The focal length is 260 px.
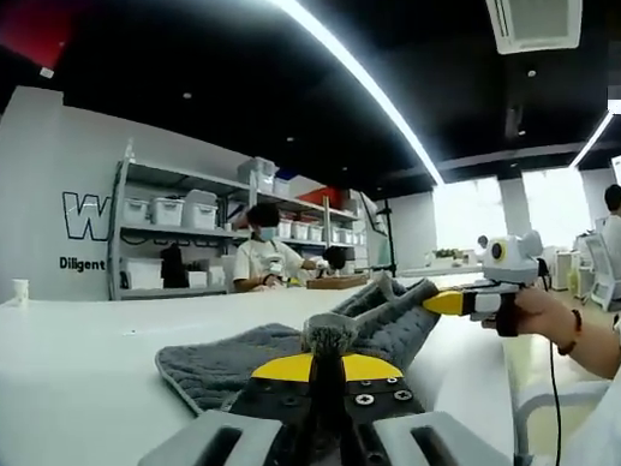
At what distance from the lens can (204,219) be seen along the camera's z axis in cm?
229.3

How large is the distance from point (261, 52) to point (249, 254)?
1863 millimetres

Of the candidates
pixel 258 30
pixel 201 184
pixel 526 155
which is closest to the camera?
pixel 258 30

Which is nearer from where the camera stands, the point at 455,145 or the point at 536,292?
the point at 536,292

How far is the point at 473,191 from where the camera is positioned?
14.846ft

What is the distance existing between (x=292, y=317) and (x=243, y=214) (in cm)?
275.4

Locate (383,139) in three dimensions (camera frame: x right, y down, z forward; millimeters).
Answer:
(1144, -1484, 3732)

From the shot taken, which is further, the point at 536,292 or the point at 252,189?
the point at 252,189

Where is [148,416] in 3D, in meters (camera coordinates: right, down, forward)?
(-0.161, 0.174, 0.160)

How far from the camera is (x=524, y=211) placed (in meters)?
3.931

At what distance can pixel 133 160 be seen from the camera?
1.733 meters

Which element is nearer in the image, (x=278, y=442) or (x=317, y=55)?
(x=278, y=442)

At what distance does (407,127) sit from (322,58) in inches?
56.51

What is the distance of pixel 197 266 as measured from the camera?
268.7 cm

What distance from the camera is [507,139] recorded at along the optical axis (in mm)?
3424

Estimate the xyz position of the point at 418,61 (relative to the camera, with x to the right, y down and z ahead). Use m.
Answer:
(1.118, -1.845, 2.085)

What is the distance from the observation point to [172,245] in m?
2.435

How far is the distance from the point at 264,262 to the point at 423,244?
4.079 metres

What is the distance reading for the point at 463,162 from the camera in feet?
14.250

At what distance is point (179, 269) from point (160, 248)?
401 millimetres

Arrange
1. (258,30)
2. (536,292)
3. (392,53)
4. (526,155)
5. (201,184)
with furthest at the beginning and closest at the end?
1. (526,155)
2. (201,184)
3. (392,53)
4. (258,30)
5. (536,292)

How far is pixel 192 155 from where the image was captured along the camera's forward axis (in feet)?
9.411

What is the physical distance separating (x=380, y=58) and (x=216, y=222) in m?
2.697
